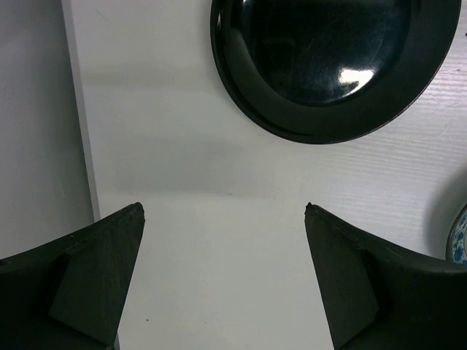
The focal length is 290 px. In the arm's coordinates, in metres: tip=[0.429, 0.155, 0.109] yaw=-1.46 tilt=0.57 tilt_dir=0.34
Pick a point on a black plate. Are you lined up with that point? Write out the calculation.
Black plate: pixel (319, 71)
Going straight down, the gripper lands at: (243, 162)
Gap right in the image: about 0.054 m
Gap up in the image: about 0.070 m
Image right, in the arm's axes = (cos(yaw), sin(yaw)) = (cos(-1.46), sin(-1.46)) = (0.111, -0.994)
Image up, in the arm's axes = (-sin(yaw), cos(yaw)) = (0.994, 0.111)
Move = gap right * image right + gap up * image up = 0.054 * (0.111, -0.994) + 0.070 * (0.994, 0.111) = (0.076, -0.046) m
Target = tip + move = (0.429, 0.155) + (0.076, -0.046) = (0.505, 0.109) m
Length of the move = sqrt(0.076^2 + (-0.046)^2) = 0.089 m
Lined up (within 0.02 m)? 0.089 >= 0.02, so no
